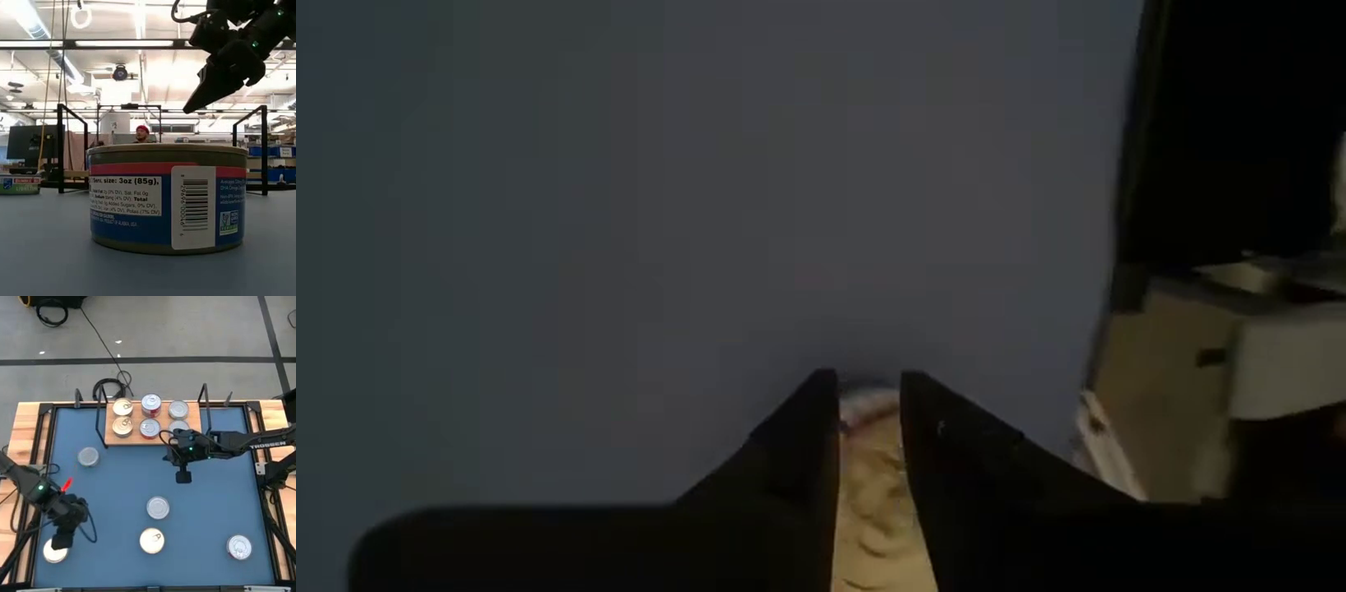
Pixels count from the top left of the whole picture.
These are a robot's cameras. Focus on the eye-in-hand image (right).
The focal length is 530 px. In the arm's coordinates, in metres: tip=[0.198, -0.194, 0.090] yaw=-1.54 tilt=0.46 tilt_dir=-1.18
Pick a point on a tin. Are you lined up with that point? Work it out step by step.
Tin: at (868, 477)
Where the gripper would land: (744, 308)
Error right in the picture ~ 0.030 m
Error up in the picture ~ -0.055 m
Picture right, in the arm's axes = (cos(yaw), sin(yaw)) = (cos(-1.54), sin(-1.54)) = (0.031, -1.000)
Picture up, in the arm's axes = (-sin(yaw), cos(yaw)) = (1.000, 0.031)
Move = error right * picture right + error up * picture up = 0.030 * (0.031, -1.000) + (-0.055) * (1.000, 0.031) = (-0.054, -0.032) m
New position = tip + move = (0.198, -0.194) + (-0.054, -0.032) = (0.144, -0.226) m
Length of the move = sqrt((-0.054)**2 + (-0.032)**2) = 0.063 m
Lined up (within 0.02 m)? 0.063 >= 0.02, so no
